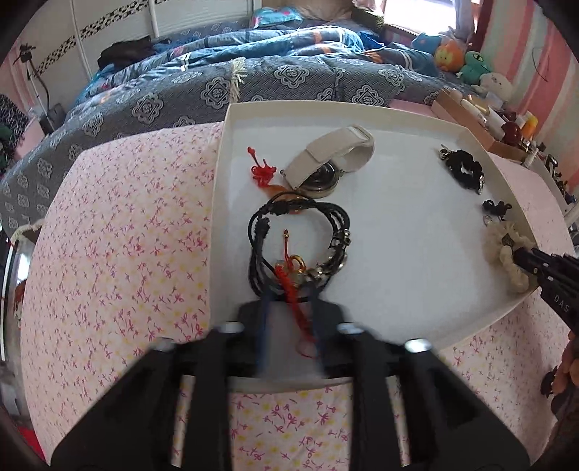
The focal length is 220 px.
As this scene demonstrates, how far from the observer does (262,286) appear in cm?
13.3

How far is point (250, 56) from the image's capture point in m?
0.78

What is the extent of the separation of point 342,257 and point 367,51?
2.774 ft

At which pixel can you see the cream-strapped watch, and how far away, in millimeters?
[326, 159], 158 millimeters

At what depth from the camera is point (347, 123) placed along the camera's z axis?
0.23 meters

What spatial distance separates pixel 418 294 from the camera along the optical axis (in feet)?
0.46

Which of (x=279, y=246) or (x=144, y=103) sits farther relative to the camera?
(x=144, y=103)

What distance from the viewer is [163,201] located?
174 millimetres

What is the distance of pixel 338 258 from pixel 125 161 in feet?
0.83

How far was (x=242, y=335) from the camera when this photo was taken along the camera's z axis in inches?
3.03

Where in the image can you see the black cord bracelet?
(297, 243)

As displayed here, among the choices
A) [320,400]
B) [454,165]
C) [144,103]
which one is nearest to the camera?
[320,400]

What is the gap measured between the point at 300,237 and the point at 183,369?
0.12 metres

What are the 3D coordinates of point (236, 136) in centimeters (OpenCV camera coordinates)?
(-5.4, -9.8, 21.3)

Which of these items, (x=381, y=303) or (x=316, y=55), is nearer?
(x=381, y=303)

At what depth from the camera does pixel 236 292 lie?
138mm

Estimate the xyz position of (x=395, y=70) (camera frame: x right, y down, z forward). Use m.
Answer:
(0.297, -0.448, 0.453)

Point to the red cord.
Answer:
(291, 293)

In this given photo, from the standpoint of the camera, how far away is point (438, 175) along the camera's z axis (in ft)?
0.68

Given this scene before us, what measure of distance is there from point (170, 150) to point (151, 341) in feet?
0.62

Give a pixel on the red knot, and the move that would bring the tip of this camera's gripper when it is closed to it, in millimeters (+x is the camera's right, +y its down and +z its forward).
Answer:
(262, 170), offset (-21, -83, 45)
